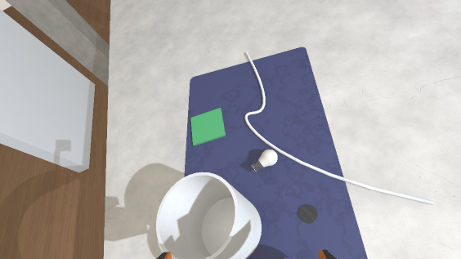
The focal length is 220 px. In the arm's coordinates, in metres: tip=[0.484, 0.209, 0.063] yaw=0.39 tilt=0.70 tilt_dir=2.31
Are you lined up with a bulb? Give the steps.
Bulb: pixel (266, 159)
Spot straight below the gripper: (272, 257)
Offset right in the picture ≈ 0.002 m
Offset up in the picture ≈ 0.112 m
Picture right, in the arm's axes = (cos(yaw), sin(yaw)) = (cos(0.39), sin(0.39)) = (0.925, 0.380)
Picture up, in the arm's axes = (-sin(yaw), cos(yaw)) = (-0.380, 0.925)
Move = offset right × picture right + offset up × picture up = 0.002 × (0.925, 0.380) + 0.112 × (-0.380, 0.925) = (-0.041, 0.104) m
Target = tip + move = (0.484, 0.209) + (-0.041, 0.104) = (0.443, 0.313) m
Length of the move = √((-0.041)² + 0.104²) = 0.112 m
Lined up (within 0.02 m)? 0.112 ≥ 0.02, so no
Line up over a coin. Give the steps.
Coin: pixel (308, 213)
Spot straight below the gripper: (272, 257)
Offset right in the picture ≈ 0.045 m
Offset up in the picture ≈ 0.045 m
Picture right, in the arm's axes = (cos(yaw), sin(yaw)) = (cos(0.39), sin(0.39)) = (0.925, 0.380)
Picture up, in the arm's axes = (-sin(yaw), cos(yaw)) = (-0.380, 0.925)
Move = offset right × picture right + offset up × picture up = 0.045 × (0.925, 0.380) + 0.045 × (-0.380, 0.925) = (0.025, 0.059) m
Target = tip + move = (0.484, 0.209) + (0.025, 0.059) = (0.509, 0.268) m
Length of the move = √(0.025² + 0.059²) = 0.064 m
Lined up before the move (within 0.02 m)? 0.064 ≥ 0.02, so no
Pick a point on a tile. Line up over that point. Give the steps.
Tile: pixel (208, 127)
Spot straight below the gripper: (272, 257)
Offset right in the picture ≈ -0.090 m
Offset up in the picture ≈ 0.186 m
Picture right, in the arm's axes = (cos(yaw), sin(yaw)) = (cos(0.39), sin(0.39)) = (0.925, 0.380)
Picture up, in the arm's axes = (-sin(yaw), cos(yaw)) = (-0.380, 0.925)
Move = offset right × picture right + offset up × picture up = -0.090 × (0.925, 0.380) + 0.186 × (-0.380, 0.925) = (-0.154, 0.138) m
Target = tip + move = (0.484, 0.209) + (-0.154, 0.138) = (0.330, 0.347) m
Length of the move = √((-0.154)² + 0.138²) = 0.207 m
Lined up before the move (within 0.02 m)? 0.207 ≥ 0.02, so no
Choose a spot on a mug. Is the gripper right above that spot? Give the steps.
Mug: pixel (205, 229)
Spot straight below the gripper: (272, 257)
Offset right in the picture ≈ -0.083 m
Offset up in the picture ≈ 0.032 m
Picture right, in the arm's axes = (cos(yaw), sin(yaw)) = (cos(0.39), sin(0.39)) = (0.925, 0.380)
Picture up, in the arm's axes = (-sin(yaw), cos(yaw)) = (-0.380, 0.925)
Move = offset right × picture right + offset up × picture up = -0.083 × (0.925, 0.380) + 0.032 × (-0.380, 0.925) = (-0.089, -0.002) m
Target = tip + move = (0.484, 0.209) + (-0.089, -0.002) = (0.395, 0.207) m
Length of the move = √((-0.089)² + (-0.002)²) = 0.089 m
Lined up (within 0.02 m)? 0.089 ≥ 0.02, so no
